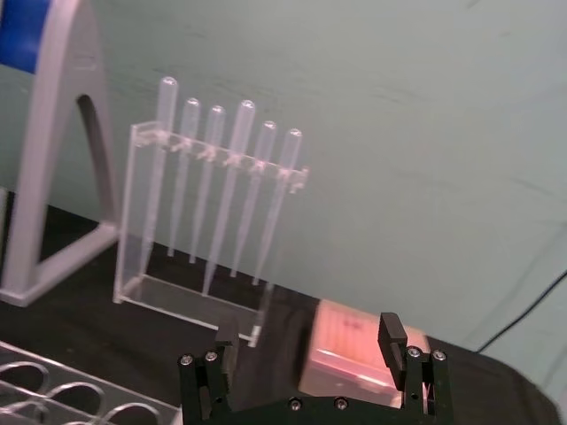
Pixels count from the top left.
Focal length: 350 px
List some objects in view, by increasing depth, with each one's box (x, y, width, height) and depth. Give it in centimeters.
1. clear acrylic rack: [0, 342, 178, 83]; 26.2 cm
2. clear plastic pipette: [252, 129, 50, 156]; 29.2 cm
3. clear plastic pipette: [140, 77, 38, 196]; 29.5 cm
4. clear plastic pipette: [202, 100, 53, 196]; 29.6 cm
5. clear plastic pipette: [190, 105, 35, 158]; 29.6 cm
6. grey plastic stand: [0, 0, 120, 306]; 29.9 cm
7. clear plastic pipette: [230, 121, 46, 156]; 30.1 cm
8. clear plastic pipette: [167, 98, 33, 159]; 30.4 cm
9. pink pipette tip box: [299, 300, 131, 107]; 30.8 cm
10. clear acrylic rack: [114, 77, 194, 269]; 83.6 cm

